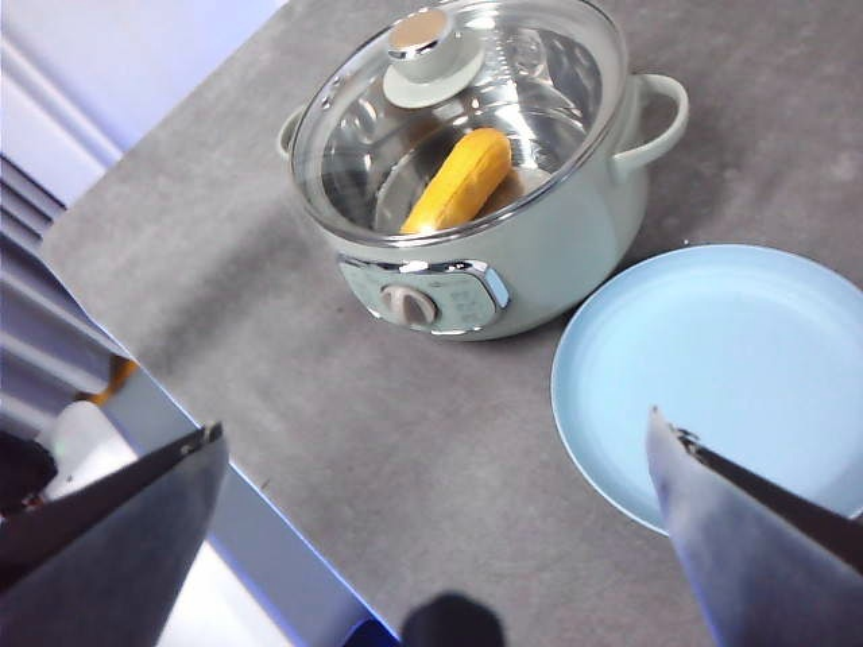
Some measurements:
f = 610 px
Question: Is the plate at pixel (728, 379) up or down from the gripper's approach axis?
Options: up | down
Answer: down

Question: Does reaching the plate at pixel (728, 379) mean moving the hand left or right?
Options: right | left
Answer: right

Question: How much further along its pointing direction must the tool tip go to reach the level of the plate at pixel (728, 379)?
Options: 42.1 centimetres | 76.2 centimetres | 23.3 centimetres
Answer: 23.3 centimetres

